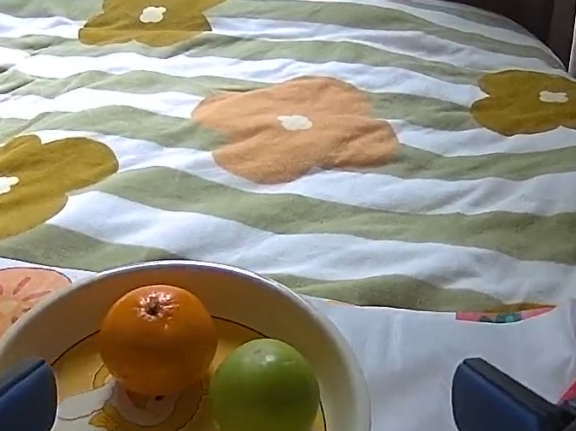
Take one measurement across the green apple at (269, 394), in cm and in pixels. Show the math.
Actual size: about 5.3 cm
Edge pixels: (212, 380), (318, 406)
Size in pixels = sqrt((318 - 212)^2 + (406 - 380)^2) = 109 px
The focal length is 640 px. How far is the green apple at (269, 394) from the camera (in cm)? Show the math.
Depth = focal length * actual size / size in pixels = 640 * 5.3 / 109 = 31.1 cm
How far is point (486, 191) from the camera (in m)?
0.76
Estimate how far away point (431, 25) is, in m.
1.13
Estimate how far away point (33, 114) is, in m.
0.94
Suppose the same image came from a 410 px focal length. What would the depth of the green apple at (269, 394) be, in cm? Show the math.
Depth = focal length * actual size / size in pixels = 410 * 5.3 / 109 = 19.9 cm
